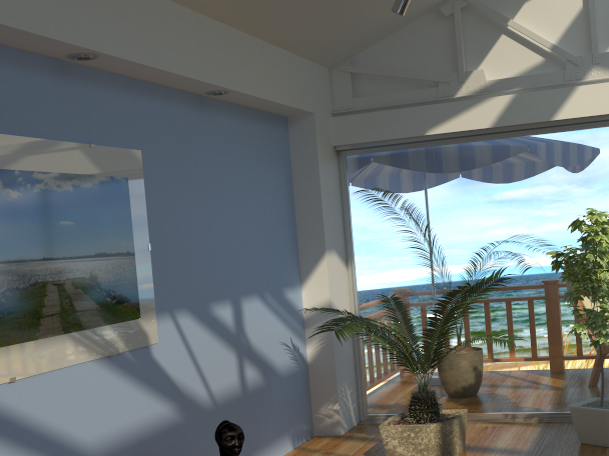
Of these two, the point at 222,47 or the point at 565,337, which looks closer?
the point at 222,47

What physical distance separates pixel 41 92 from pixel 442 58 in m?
3.16

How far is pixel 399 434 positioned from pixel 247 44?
2.40m

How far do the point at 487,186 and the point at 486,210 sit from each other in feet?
0.54

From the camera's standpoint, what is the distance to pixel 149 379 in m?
4.27

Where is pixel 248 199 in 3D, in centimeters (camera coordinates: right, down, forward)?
(-33, -17, 544)

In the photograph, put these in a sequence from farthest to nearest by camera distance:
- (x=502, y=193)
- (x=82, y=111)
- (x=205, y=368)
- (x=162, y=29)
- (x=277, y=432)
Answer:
1. (x=502, y=193)
2. (x=277, y=432)
3. (x=205, y=368)
4. (x=162, y=29)
5. (x=82, y=111)

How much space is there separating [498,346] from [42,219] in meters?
3.45

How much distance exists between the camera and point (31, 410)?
3496 mm

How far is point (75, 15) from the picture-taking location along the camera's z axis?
3660 millimetres

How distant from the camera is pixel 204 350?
4.78 meters

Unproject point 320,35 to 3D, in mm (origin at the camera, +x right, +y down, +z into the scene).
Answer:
(101, -1211, 5660)

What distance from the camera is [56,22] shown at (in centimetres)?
354

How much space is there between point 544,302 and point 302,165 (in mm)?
1880

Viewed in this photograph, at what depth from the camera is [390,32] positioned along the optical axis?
618cm

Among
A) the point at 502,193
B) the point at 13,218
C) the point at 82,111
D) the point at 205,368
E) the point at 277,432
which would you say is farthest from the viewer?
the point at 502,193

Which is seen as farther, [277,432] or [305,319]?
[305,319]

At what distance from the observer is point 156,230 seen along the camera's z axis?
14.6 feet

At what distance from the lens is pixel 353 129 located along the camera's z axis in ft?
20.5

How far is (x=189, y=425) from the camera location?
4.57m

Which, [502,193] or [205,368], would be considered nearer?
[205,368]

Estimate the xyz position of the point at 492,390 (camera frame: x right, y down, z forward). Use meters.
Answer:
(1.30, 1.12, 6.03)

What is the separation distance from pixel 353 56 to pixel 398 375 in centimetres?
229
